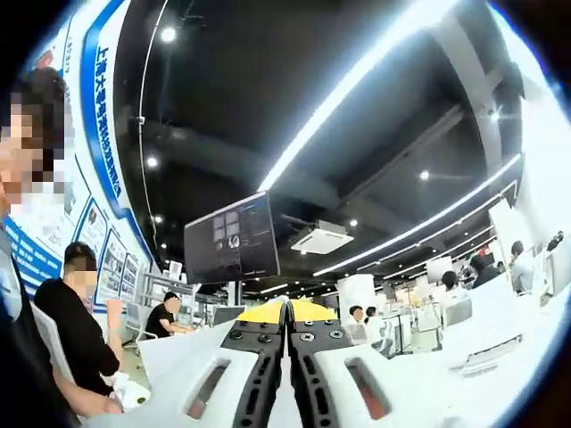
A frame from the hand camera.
Q: When you look at this photo, can you tell me which of the two, the spot at 221,95 or the spot at 336,212, is positioned farther away from the camera that took it?
A: The spot at 336,212
Q: What's the depth to the spot at 146,177?
A: 7.8 feet
Q: camera to the spot at 438,236 distance pls
A: 13.6 feet
Q: How far back from the lens is the spot at 344,193?
A: 9.6 feet
